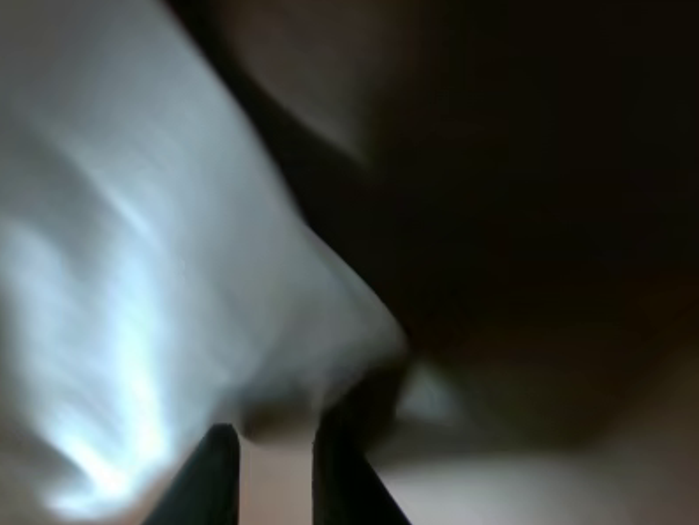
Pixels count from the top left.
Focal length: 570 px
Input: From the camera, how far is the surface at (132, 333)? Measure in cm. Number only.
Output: 9.8
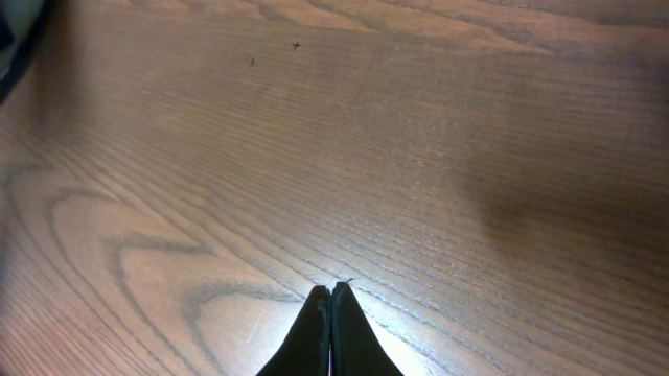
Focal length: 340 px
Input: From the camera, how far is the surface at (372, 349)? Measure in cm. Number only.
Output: 6.1
